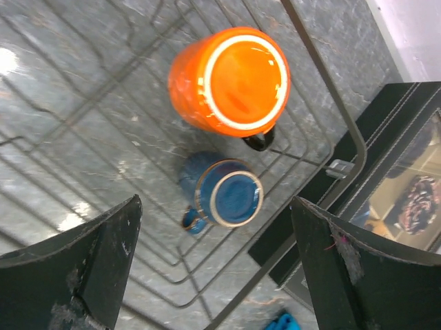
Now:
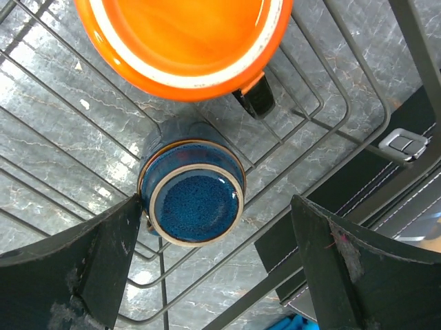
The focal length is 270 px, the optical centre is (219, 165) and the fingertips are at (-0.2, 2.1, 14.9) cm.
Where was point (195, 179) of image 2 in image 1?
[236, 180]
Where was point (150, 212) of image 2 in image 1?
[211, 203]
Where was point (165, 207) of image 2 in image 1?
[219, 199]
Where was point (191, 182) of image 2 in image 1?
[234, 182]
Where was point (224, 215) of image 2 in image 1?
[251, 205]
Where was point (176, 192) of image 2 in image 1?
[225, 189]
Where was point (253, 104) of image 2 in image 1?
[257, 143]
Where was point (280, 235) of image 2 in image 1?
[267, 241]
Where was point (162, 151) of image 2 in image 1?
[212, 167]
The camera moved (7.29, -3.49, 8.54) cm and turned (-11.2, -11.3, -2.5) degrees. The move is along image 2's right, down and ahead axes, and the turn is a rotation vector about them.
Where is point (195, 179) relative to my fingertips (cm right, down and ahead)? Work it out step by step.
In image 1: (236, 180)
Lens distortion: small
Corrected for the turn = (236, 180) rotated by (11.2, 11.3, 2.5) degrees = (292, 128)
Shift in x = 292 - 195 = 97 px
Pixels from centre = 292 - 219 = 73 px
Depth = (focal length * move right - pixels from centre * move ahead) / shift = (270 * 7.29 - 73 * 8.54) / 97 = (1968.3 - 623.42) / 97 = 1344.88 / 97 = 13.9 cm
Right of the camera = (x - centre x) * depth / focal length = (195 - 219) * 13.9 / 270 = -1.2 cm
Down from the camera = (y - centre y) * depth / focal length = (179 - 165) * 13.9 / 270 = 0.7 cm
From the fingertips = (right, down, depth) - fingertips = (-1.2, 0.7, 13.9) - (-0.2, 2.1, 14.9) = (-1.0, -1.4, -1.0) cm
Between the fingers? maybe
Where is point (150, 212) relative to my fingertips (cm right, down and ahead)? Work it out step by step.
In image 1: (211, 203)
Lens distortion: small
Corrected for the turn = (211, 203) rotated by (11.2, 11.3, 2.5) degrees = (264, 151)
Shift in x = 264 - 150 = 114 px
Pixels from centre = 264 - 219 = 45 px
Depth = (focal length * move right - pixels from centre * move ahead) / shift = (270 * 7.29 - 45 * 8.54) / 114 = (1968.3 - 384.3) / 114 = 1584 / 114 = 13.9 cm
Right of the camera = (x - centre x) * depth / focal length = (150 - 219) * 13.9 / 270 = -3.6 cm
Down from the camera = (y - centre y) * depth / focal length = (212 - 165) * 13.9 / 270 = 2.4 cm
From the fingertips = (right, down, depth) - fingertips = (-3.6, 2.4, 13.9) - (-0.2, 2.1, 14.9) = (-3.4, 0.3, -1.0) cm
Between the fingers? maybe
